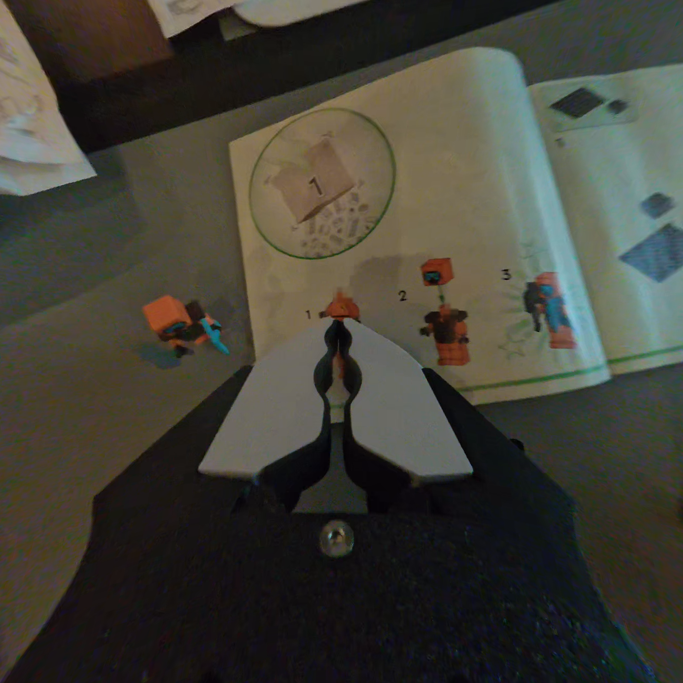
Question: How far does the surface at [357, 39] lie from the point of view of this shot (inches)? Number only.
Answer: 7

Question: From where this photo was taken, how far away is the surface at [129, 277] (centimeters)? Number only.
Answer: 17

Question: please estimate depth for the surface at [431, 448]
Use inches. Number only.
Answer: 3

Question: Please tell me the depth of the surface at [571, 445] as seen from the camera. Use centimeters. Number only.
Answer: 16

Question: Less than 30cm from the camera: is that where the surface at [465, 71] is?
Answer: Yep

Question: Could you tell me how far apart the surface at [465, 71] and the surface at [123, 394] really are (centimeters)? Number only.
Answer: 25

